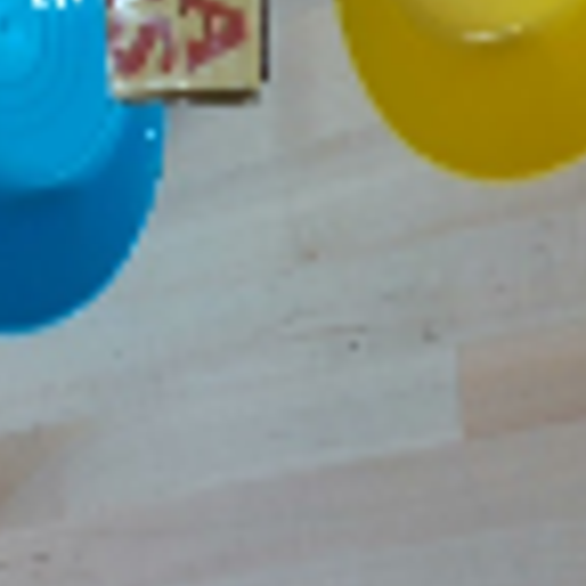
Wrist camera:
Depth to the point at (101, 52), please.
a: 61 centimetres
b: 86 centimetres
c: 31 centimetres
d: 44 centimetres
c

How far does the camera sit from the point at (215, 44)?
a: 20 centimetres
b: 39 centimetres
a

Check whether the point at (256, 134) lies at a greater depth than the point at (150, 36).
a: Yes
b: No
a

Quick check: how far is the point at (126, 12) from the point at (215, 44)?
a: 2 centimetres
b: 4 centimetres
a

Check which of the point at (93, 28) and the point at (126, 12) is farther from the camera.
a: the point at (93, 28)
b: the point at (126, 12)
a

